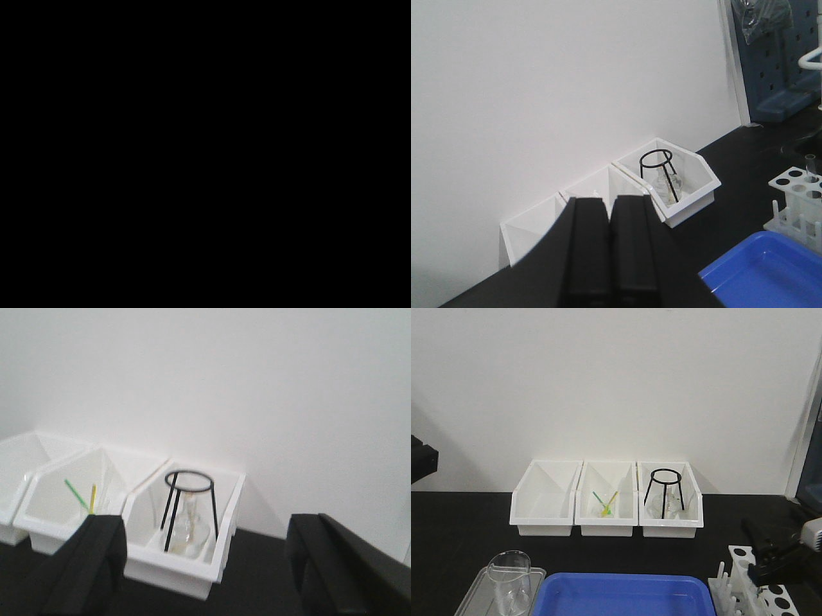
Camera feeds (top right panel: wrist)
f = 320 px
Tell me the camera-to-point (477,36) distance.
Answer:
approx. 64.7 centimetres
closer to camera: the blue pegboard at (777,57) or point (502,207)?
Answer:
point (502,207)
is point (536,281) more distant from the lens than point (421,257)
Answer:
no
